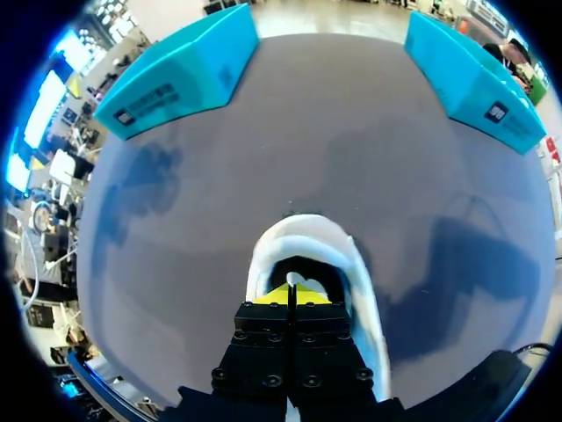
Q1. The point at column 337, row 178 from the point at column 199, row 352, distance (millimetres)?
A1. ~296 mm.

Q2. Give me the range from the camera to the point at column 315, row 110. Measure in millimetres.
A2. ~240 mm.

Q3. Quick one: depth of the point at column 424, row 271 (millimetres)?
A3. ~173 mm.

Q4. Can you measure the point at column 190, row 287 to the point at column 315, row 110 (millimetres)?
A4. ~303 mm.

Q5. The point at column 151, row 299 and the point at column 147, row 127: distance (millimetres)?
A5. ~365 mm.

